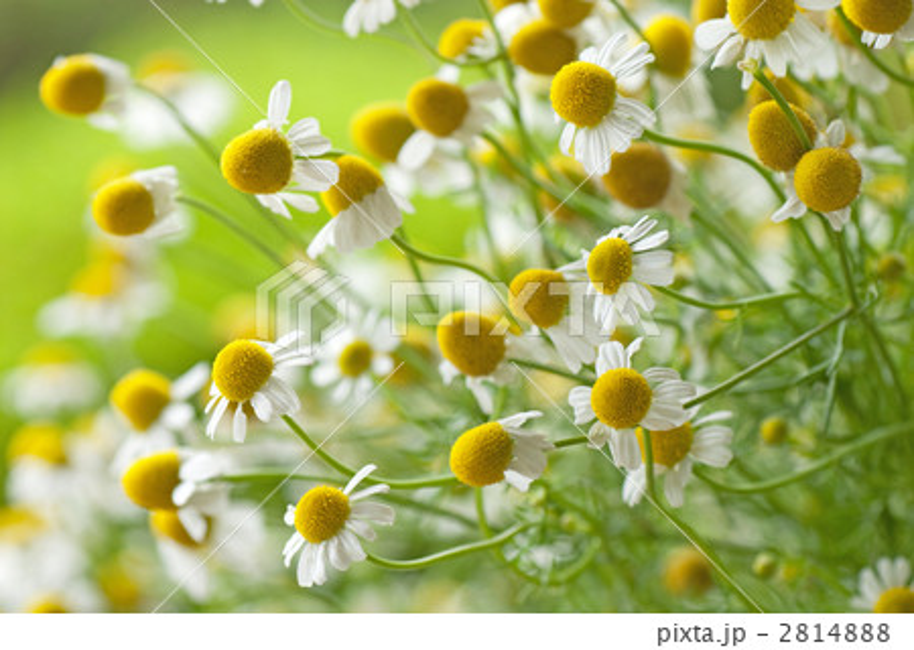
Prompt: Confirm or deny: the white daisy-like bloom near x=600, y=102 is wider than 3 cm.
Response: Nope

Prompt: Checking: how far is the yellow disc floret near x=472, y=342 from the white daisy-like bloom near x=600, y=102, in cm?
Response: 3 cm or so.

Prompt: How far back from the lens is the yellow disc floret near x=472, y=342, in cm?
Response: That's 19 cm.

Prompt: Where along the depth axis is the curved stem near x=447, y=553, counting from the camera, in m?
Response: Estimated at 0.18 m.

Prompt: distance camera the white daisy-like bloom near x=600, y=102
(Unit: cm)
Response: 18 cm from the camera.

